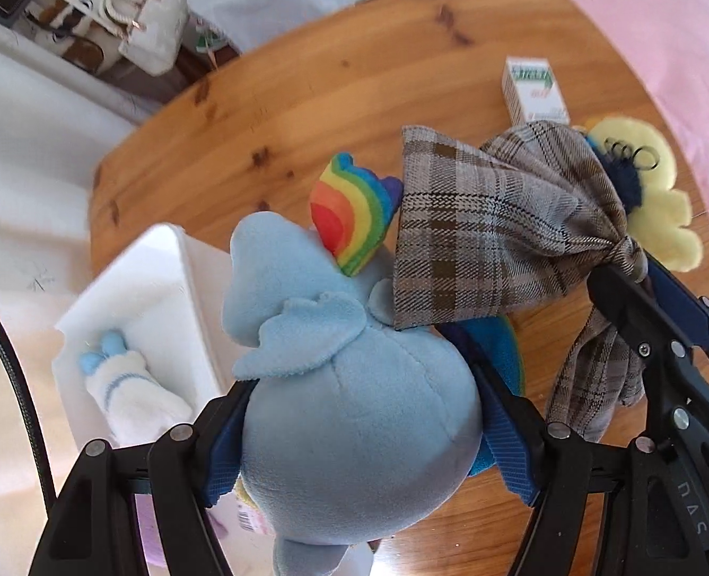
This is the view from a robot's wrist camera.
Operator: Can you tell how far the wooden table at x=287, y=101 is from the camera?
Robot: About 9.8 in.
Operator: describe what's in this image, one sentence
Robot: Black gripper arms with blue pads hold a light blue plush toy over a wooden table, with a plaid cloth bundle and a white bin of soft toys nearby.
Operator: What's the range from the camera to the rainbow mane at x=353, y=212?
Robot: Roughly 3.9 in from the viewpoint.
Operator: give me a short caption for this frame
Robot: Gripper holding a blue plush toy
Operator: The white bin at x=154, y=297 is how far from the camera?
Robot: 9.7 in from the camera.
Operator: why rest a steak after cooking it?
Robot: Resting lets the juices settle so less runs out when you cut it.
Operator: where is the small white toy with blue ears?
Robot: in the white bin
